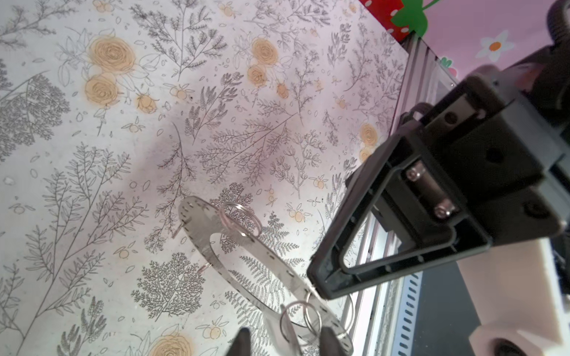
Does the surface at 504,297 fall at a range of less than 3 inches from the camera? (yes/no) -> No.
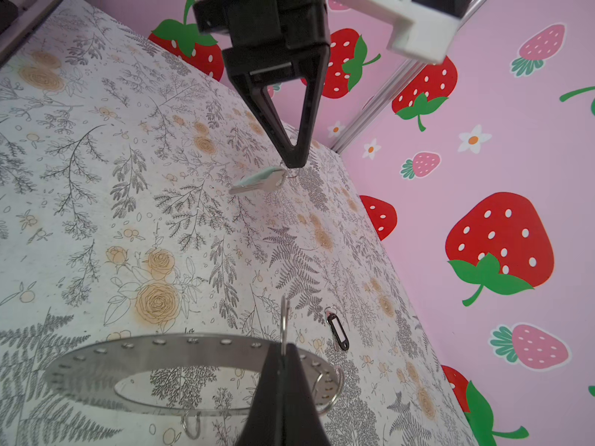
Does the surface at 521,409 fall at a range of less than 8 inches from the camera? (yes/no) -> No.
